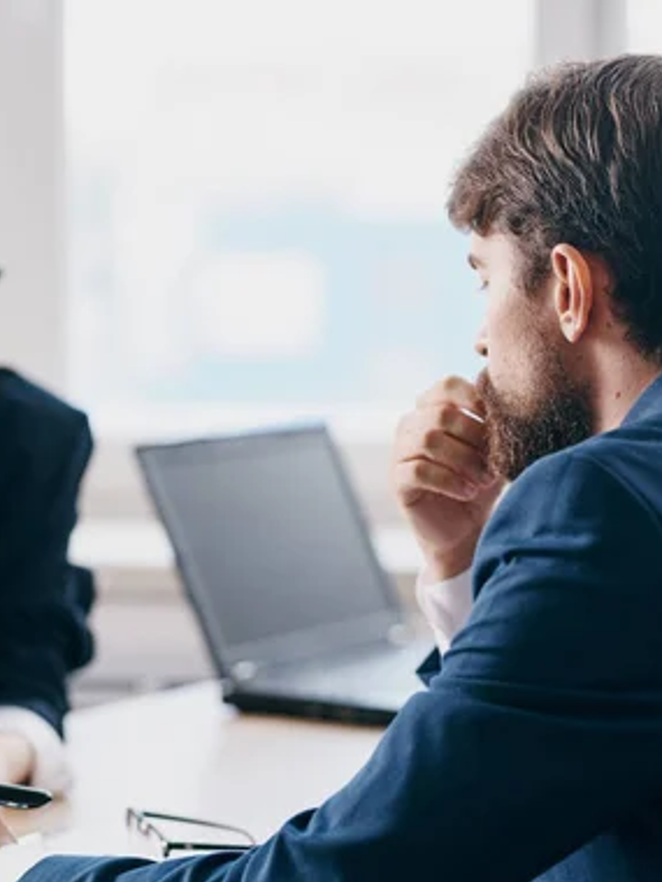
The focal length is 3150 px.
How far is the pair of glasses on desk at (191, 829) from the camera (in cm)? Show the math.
Endpoints: (125, 821), (258, 843)
Real size ≈ 9.5 cm
Size in the image = √((258 − 125)² + (843 − 821)²) = 135 px
Distance from the camera = focal length × real size ÷ size in the image = 3150 × 9.5 ÷ 135 = 221.7 cm
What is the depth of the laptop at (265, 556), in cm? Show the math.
Endpoints: (245, 433), (353, 723)
Real size ≈ 26.6 cm
Size in the image = √((353 − 245)² + (723 − 433)²) = 309 px
Distance from the camera = focal length × real size ÷ size in the image = 3150 × 26.6 ÷ 309 = 271.2 cm
